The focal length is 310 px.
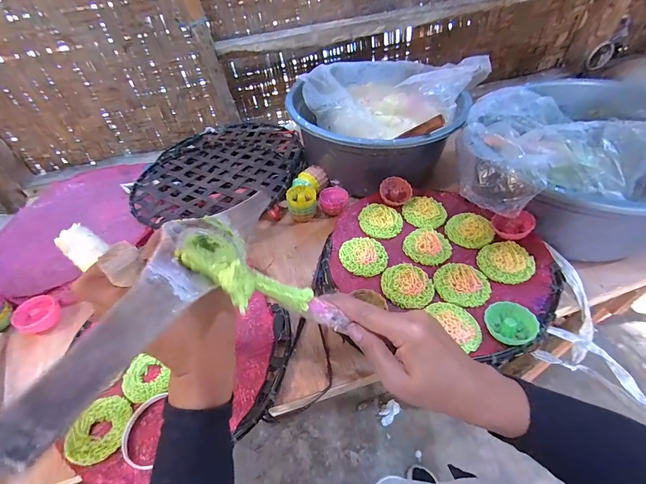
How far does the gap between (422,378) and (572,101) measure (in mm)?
819

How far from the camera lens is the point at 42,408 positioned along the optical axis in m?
0.117

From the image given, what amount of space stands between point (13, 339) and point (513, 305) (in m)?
0.819

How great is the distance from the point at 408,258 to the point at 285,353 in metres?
0.254

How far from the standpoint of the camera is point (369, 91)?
810 millimetres

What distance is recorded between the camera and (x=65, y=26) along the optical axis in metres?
0.793

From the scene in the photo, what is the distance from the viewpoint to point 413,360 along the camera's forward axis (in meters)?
0.236

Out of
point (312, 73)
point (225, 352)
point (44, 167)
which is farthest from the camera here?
point (44, 167)

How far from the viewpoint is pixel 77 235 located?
0.314m

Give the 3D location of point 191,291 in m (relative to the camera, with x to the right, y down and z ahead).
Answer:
(-0.087, 0.033, 0.205)

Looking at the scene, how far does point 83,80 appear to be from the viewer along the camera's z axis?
2.837 feet

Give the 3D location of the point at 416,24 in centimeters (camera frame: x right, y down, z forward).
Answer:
(27.9, -64.9, 92.1)

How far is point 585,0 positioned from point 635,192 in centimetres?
96.6

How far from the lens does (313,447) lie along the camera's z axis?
1.197m

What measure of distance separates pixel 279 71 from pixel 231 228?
0.913 meters

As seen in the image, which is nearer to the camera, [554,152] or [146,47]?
[554,152]

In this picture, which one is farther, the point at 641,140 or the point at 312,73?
the point at 312,73

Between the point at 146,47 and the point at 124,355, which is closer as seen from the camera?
the point at 124,355

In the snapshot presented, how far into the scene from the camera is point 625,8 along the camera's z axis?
106.5 cm

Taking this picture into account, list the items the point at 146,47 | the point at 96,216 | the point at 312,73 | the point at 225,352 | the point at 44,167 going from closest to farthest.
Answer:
the point at 225,352
the point at 96,216
the point at 312,73
the point at 146,47
the point at 44,167

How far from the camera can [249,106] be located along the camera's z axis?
104.6 centimetres

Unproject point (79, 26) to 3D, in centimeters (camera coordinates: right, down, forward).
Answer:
(-63.1, -55.7, 80.1)

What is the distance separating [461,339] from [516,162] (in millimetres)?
295
